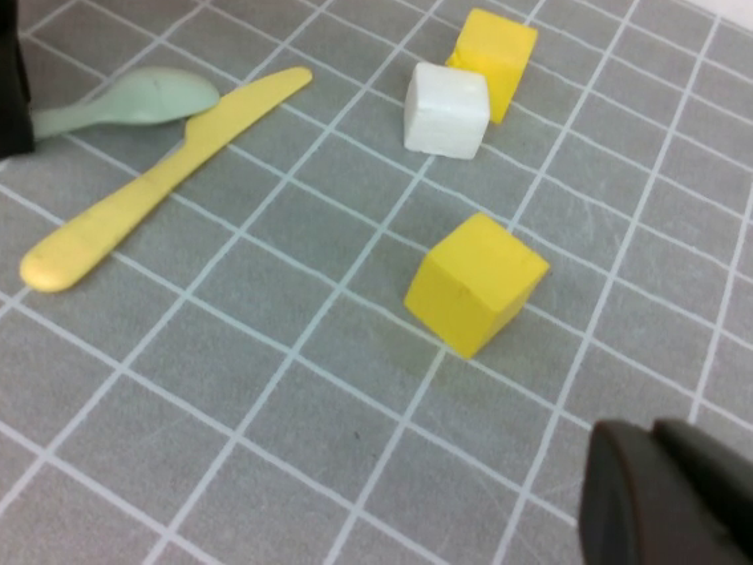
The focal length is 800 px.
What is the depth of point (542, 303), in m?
0.344
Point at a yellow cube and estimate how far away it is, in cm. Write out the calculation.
Pixel: (477, 278)
Edge pixels: (432, 329), (514, 236)
Size in pixels = √((514 − 432)² + (329 − 236)²) = 124 px
True size ≈ 4.8 cm
Distance = focal length × true size / size in pixels = 800 × 4.8 / 124 = 31.0 cm
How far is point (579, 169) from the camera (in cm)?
40.0
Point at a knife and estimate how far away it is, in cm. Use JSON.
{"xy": [67, 255], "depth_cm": 30.5}
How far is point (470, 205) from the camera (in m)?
0.371
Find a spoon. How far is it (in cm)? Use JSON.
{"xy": [156, 93], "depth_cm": 37.3}
